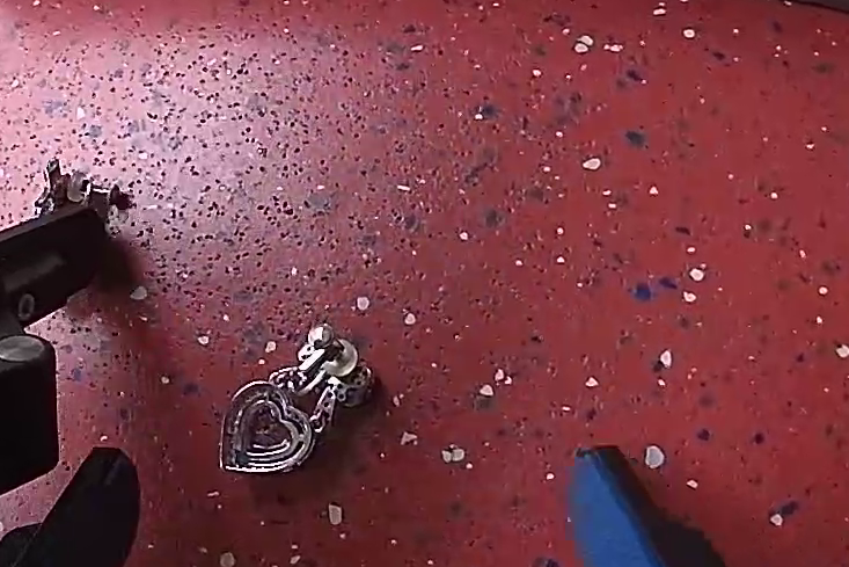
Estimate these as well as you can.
For this image, determine the depth of the silver heart earring.
a) 270 mm
b) 549 mm
c) 1116 mm
d) 133 mm
d
open gripper how much for the silver heart earring?
16 mm
How long is the silver heart earring, as best you can tell?
a) 35 mm
b) 69 mm
a
